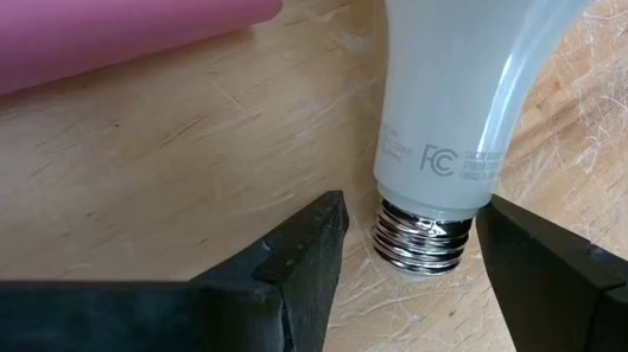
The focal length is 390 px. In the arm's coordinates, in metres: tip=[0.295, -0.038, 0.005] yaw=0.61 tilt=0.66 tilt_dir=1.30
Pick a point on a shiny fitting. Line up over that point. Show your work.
Shiny fitting: at (419, 241)
Spot straight below the gripper: (398, 209)
Offset right in the image ≈ -0.002 m
Offset up in the image ≈ -0.007 m
Image right, in the arm's axes = (cos(yaw), sin(yaw)) = (cos(0.61), sin(0.61)) = (0.820, 0.573)
Image up, in the arm's axes = (-sin(yaw), cos(yaw)) = (-0.573, 0.820)
Move = offset right × image right + offset up × image up = -0.002 × (0.820, 0.573) + (-0.007) × (-0.573, 0.820) = (0.002, -0.007) m
New position = tip + move = (0.295, -0.038) + (0.002, -0.007) = (0.297, -0.045) m
Length of the move = √(0.002² + (-0.007)²) = 0.007 m
Lined up already (within 0.02 m)? 0.007 < 0.02, so yes
